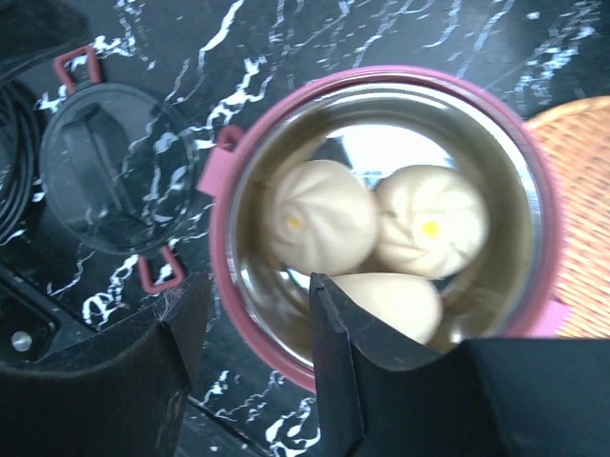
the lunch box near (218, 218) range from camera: 18 centimeters
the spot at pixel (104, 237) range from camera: 36 centimeters
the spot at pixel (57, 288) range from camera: 37 centimeters
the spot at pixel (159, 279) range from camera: 36 centimeters
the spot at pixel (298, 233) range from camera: 19 centimeters
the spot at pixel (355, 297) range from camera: 19 centimeters
